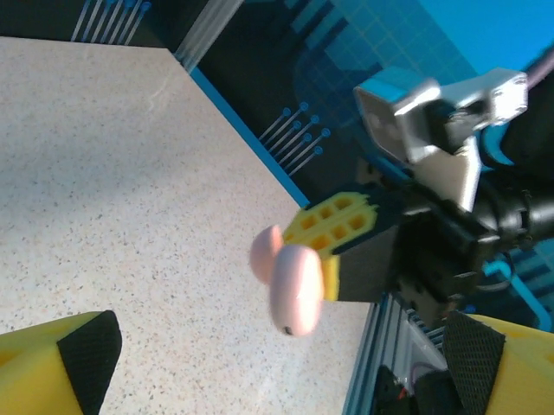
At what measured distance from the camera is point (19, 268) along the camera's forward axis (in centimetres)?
31.2

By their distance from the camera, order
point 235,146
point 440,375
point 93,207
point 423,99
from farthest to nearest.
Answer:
point 235,146 → point 440,375 → point 93,207 → point 423,99

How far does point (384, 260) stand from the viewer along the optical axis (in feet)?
0.608

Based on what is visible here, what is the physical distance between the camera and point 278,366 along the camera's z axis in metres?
0.454

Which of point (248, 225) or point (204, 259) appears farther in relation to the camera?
point (248, 225)

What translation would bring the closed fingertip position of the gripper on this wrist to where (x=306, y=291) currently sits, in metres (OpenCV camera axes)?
(0.012, 0.004, 0.059)

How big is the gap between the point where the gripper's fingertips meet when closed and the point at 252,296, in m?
0.413

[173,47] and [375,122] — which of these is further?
[173,47]

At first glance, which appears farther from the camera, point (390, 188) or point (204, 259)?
point (204, 259)

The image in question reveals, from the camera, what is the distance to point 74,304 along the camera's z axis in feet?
1.071

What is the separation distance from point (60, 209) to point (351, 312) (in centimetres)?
51.4

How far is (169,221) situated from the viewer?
1.529 feet

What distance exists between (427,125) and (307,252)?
0.083 meters

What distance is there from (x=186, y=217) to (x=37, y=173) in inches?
7.40

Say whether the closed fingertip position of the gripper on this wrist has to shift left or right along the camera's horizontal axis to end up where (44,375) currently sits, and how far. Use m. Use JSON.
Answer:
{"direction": "left", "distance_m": 0.048}

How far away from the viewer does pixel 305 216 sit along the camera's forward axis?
20.6cm

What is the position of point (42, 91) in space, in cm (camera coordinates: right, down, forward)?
(-31.1, -15.4, 44.2)

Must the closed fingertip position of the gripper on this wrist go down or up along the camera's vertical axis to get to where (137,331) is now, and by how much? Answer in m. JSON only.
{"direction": "down", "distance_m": 0.097}

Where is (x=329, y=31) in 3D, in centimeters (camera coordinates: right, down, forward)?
(10.3, -34.4, 65.6)

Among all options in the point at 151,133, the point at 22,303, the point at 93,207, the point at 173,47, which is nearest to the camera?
the point at 22,303

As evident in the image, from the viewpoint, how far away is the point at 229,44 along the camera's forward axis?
2.445ft

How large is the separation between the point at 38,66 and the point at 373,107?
49.4 cm

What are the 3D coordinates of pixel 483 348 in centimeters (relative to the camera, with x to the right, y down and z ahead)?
(4.8, 3.3, 7.7)

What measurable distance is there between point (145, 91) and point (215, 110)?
16.4 centimetres

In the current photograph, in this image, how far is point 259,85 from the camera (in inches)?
29.55

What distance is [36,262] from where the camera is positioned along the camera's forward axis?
32.4cm

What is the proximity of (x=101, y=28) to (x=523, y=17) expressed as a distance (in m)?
0.687
